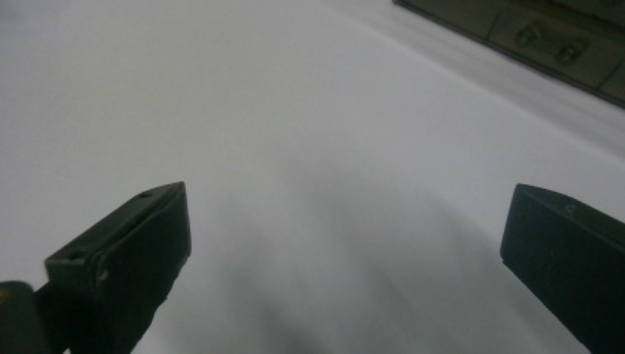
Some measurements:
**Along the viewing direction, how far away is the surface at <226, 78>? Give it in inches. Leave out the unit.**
8.1

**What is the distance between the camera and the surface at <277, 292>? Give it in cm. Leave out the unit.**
12.9

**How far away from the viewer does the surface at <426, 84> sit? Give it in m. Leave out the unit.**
0.197

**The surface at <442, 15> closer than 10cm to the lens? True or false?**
false

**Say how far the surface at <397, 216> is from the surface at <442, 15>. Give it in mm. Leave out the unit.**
166

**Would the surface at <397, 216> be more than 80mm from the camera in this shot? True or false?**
true

